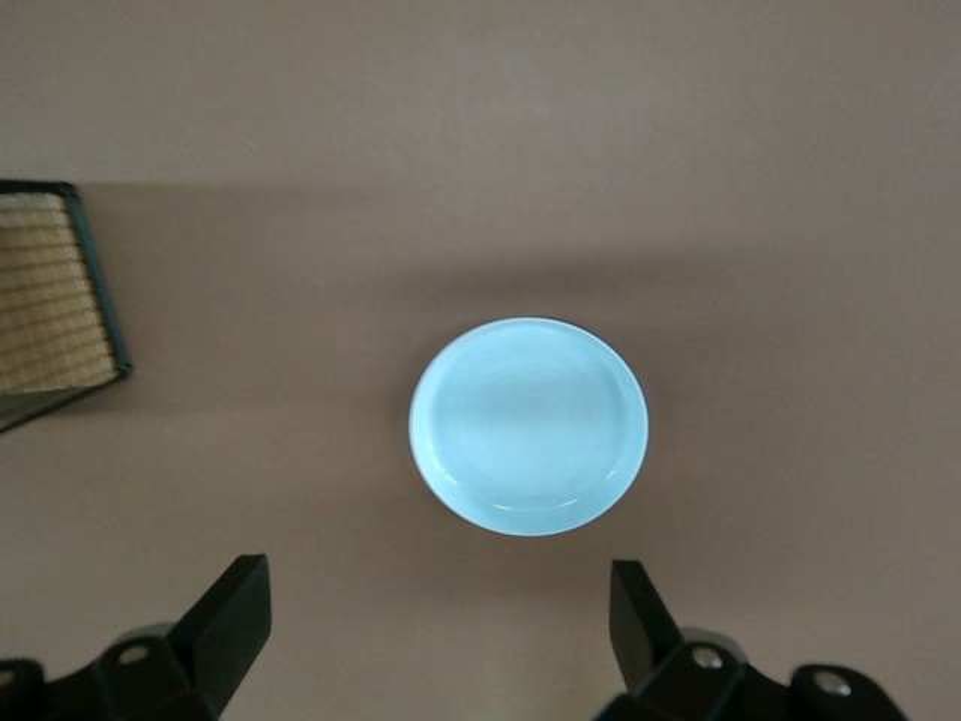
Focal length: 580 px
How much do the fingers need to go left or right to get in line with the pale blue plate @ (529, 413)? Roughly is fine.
Right: 50 mm.

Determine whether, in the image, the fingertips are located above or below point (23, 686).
Above.

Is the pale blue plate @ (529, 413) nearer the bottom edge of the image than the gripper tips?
No.

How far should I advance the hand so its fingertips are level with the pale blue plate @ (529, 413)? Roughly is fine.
305 mm.

